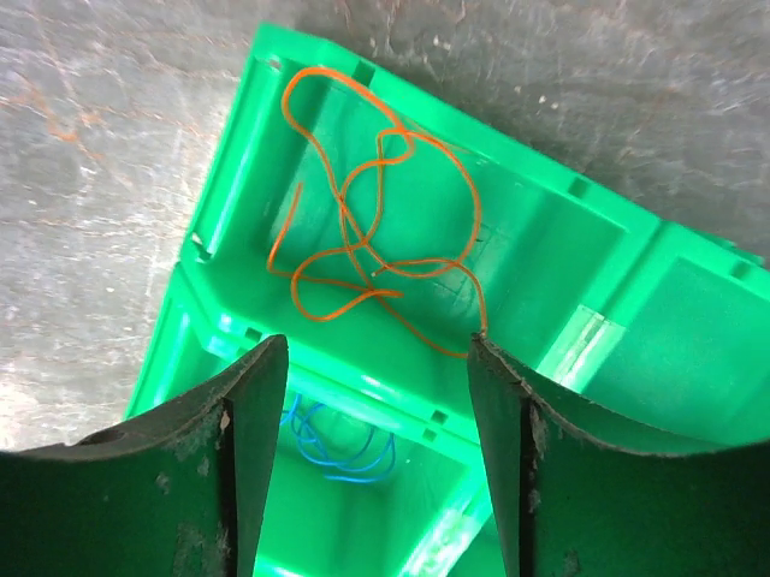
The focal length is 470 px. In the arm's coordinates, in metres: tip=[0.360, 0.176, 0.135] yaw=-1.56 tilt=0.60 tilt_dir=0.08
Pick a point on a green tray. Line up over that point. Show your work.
Green tray: pixel (407, 523)
Where the gripper would land: (386, 263)
Gap right in the picture ≈ 0.012 m
Gap up in the picture ≈ -0.132 m
Picture right, in the arm's axes = (cos(yaw), sin(yaw)) = (cos(-1.56), sin(-1.56)) = (0.011, -1.000)
Picture up, in the arm's axes = (-sin(yaw), cos(yaw)) = (1.000, 0.011)
Move = gap right × picture right + gap up × picture up = 0.012 × (0.011, -1.000) + (-0.132) × (1.000, 0.011) = (-0.132, -0.013) m
Target = tip + move = (0.360, 0.176) + (-0.132, -0.013) = (0.228, 0.163) m
Distance to move = √((-0.132)² + (-0.013)²) = 0.133 m
Lined up before the move (within 0.02 m)? 0.133 ≥ 0.02, so no
